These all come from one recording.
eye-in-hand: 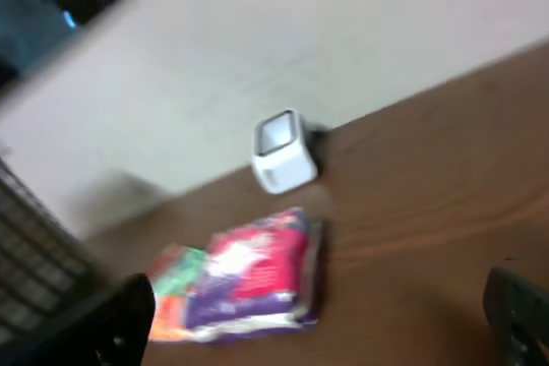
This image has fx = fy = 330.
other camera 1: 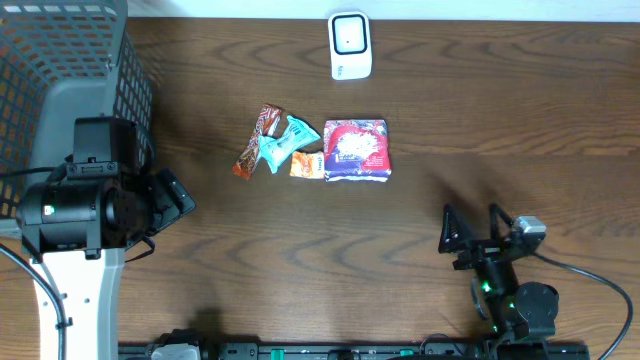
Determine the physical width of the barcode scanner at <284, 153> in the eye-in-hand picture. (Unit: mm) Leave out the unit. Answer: 90
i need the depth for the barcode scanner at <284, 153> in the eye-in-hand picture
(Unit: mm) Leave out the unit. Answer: 489
